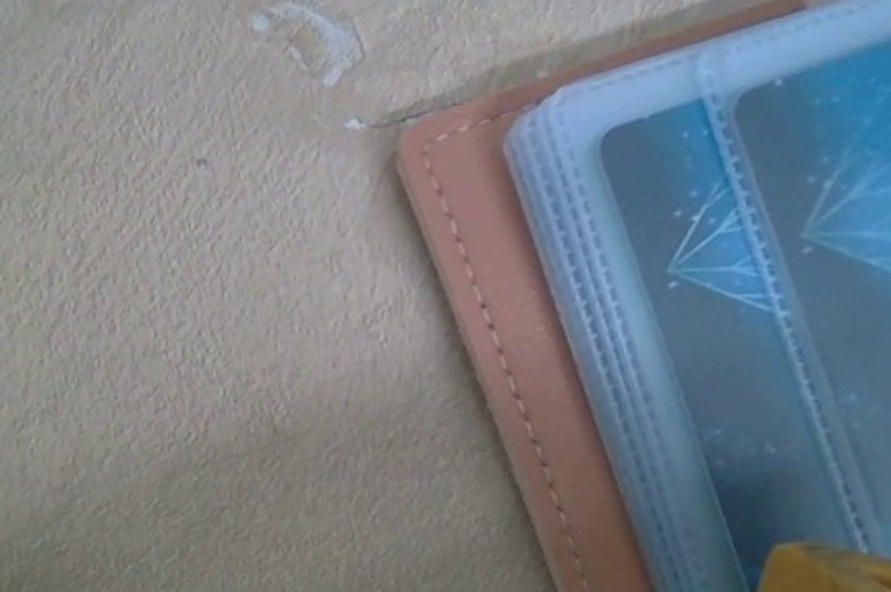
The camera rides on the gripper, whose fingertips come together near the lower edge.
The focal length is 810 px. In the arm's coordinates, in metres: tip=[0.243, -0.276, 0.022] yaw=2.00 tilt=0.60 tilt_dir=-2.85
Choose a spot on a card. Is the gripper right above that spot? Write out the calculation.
Card: pixel (701, 278)
Where the gripper would land: (341, 575)
Offset right in the image ~ 0.040 m
Offset up in the image ~ 0.035 m
Image right, in the arm's axes = (cos(yaw), sin(yaw)) = (cos(2.00), sin(2.00)) = (-0.416, 0.909)
Image up, in the arm's axes = (-sin(yaw), cos(yaw)) = (-0.909, -0.416)
Move = offset right * image right + offset up * image up = 0.040 * (-0.416, 0.909) + 0.035 * (-0.909, -0.416) = (-0.048, 0.022) m
Goal = tip + move = (0.243, -0.276) + (-0.048, 0.022) = (0.195, -0.254) m
Length of the move = sqrt((-0.048)**2 + 0.022**2) = 0.053 m
Lined up (within 0.02 m)? 0.053 >= 0.02, so no
